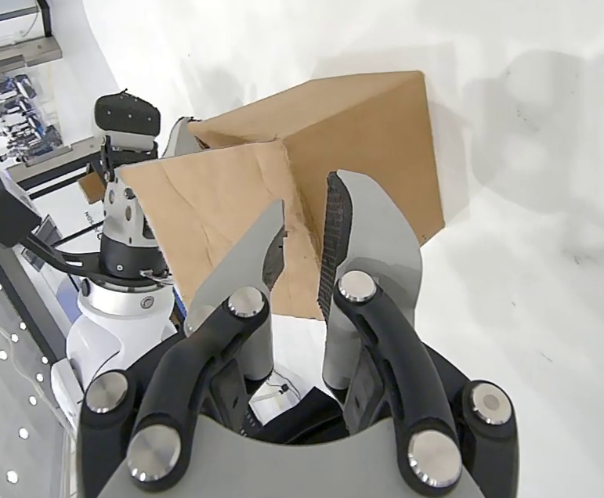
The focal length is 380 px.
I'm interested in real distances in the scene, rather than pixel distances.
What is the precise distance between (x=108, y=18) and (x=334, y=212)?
482 millimetres

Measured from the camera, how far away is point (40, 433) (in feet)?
16.238

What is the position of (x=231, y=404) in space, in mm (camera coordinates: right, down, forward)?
(-17, 35, 89)

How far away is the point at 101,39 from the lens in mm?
488

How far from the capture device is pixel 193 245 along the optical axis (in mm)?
164

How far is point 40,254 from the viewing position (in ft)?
0.922

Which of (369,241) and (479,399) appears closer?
(479,399)

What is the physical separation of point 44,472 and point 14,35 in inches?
201.71

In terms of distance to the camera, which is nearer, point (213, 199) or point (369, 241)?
point (369, 241)

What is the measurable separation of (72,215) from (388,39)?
4.506m

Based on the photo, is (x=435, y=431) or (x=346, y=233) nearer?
(x=435, y=431)

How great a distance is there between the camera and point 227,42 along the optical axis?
0.842ft

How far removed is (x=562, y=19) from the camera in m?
0.103

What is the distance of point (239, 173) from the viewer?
0.430ft

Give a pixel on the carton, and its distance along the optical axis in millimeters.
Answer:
(371,148), 139 millimeters

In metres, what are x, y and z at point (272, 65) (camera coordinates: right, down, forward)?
(-0.023, -0.118, 0.231)

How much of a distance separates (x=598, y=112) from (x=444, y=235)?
9.5 cm

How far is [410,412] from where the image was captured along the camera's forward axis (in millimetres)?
67
